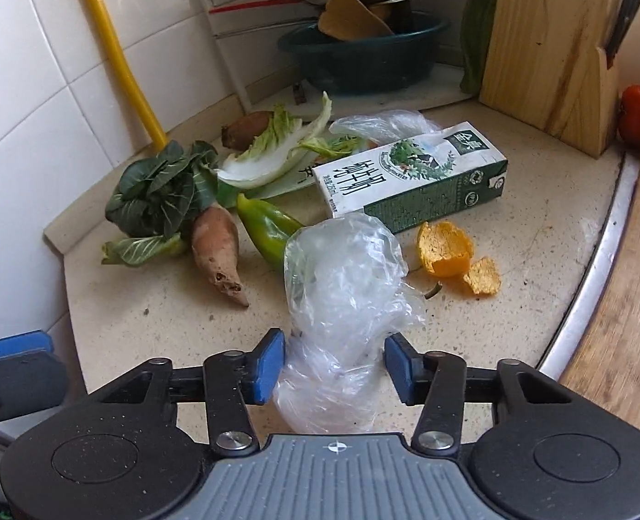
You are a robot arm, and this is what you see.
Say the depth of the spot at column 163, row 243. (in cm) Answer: roughly 24.2 cm
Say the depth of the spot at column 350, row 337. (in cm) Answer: roughly 12.7 cm
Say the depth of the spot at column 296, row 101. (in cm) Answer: roughly 39.4 cm
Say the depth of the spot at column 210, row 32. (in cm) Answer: roughly 34.9 cm
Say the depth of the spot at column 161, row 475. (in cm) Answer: roughly 4.5 cm
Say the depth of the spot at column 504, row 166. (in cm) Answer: roughly 20.8 cm
